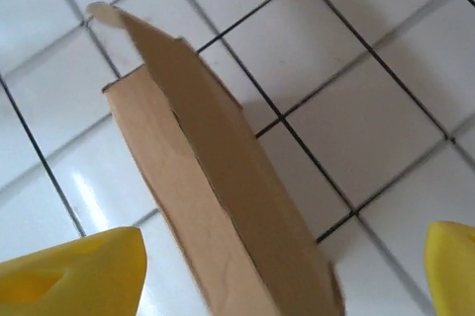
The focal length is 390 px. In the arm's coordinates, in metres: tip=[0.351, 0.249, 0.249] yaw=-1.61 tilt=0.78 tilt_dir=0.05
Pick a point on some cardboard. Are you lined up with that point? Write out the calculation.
Cardboard: at (266, 280)
Where the gripper would land if it went straight down: (306, 233)
Error right in the image: about -0.013 m
Error up in the image: about -0.017 m
Image right, in the arm's axes = (cos(yaw), sin(yaw)) = (cos(-1.61), sin(-1.61)) = (-0.039, -0.999)
Image up, in the arm's axes = (-sin(yaw), cos(yaw)) = (0.999, -0.039)
Move = error right * image right + error up * image up = -0.013 * (-0.039, -0.999) + (-0.017) * (0.999, -0.039) = (-0.016, 0.014) m
Goal = tip + move = (0.351, 0.249) + (-0.016, 0.014) = (0.335, 0.263) m
Length of the move = sqrt((-0.016)^2 + 0.014^2) = 0.021 m
Lined up (within 0.02 m)? 0.021 >= 0.02, so no
